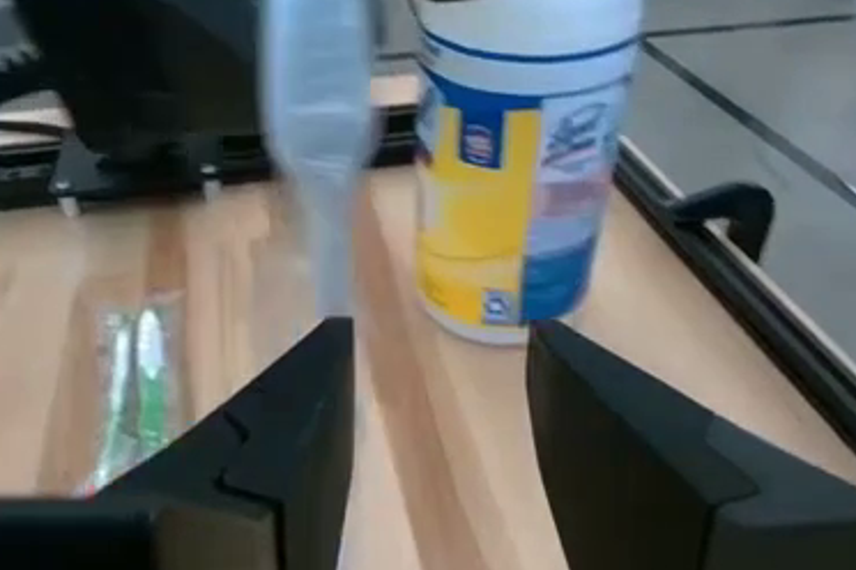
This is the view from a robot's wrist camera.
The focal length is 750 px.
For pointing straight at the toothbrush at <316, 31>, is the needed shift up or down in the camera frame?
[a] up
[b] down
a

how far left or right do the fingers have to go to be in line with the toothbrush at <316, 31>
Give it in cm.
1.7 cm left

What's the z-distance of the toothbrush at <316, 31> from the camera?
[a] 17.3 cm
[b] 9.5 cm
b

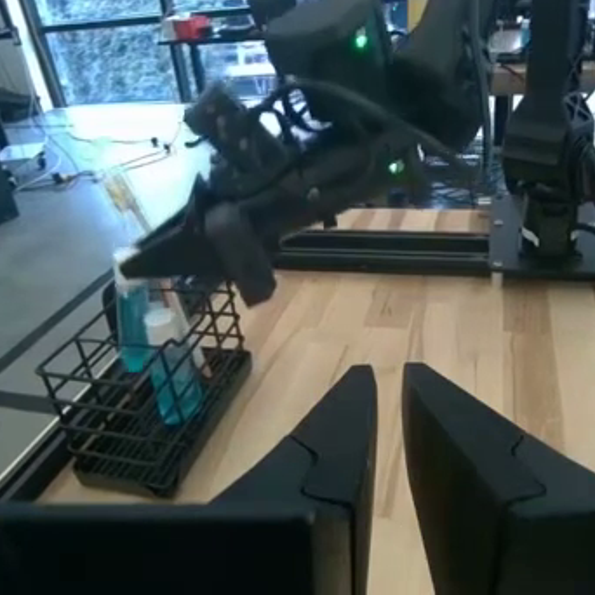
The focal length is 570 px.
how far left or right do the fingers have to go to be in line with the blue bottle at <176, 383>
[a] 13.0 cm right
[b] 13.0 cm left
b

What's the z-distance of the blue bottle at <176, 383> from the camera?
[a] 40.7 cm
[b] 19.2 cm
a

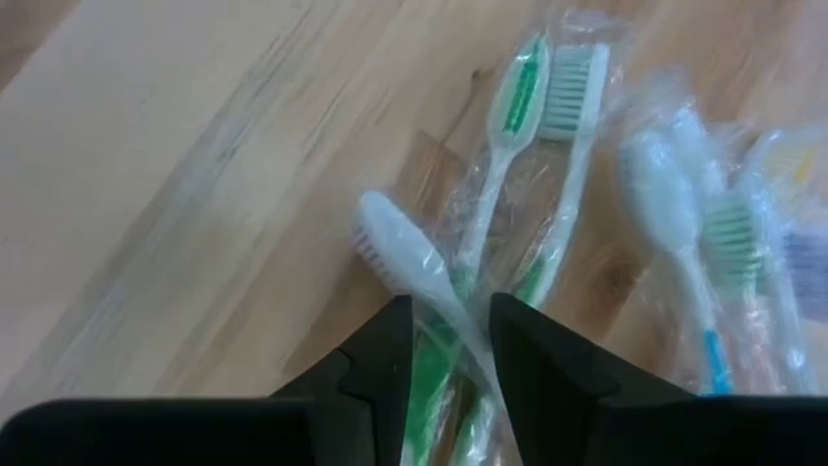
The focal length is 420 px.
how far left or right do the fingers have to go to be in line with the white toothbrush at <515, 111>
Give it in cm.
1.8 cm right

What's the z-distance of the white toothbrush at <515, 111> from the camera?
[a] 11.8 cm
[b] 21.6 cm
a

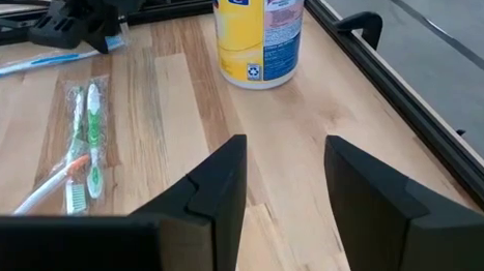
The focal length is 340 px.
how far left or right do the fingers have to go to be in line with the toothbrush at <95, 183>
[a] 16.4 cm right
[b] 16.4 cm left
b

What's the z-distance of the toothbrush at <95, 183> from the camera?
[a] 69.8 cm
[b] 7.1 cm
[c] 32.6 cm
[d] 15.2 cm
c

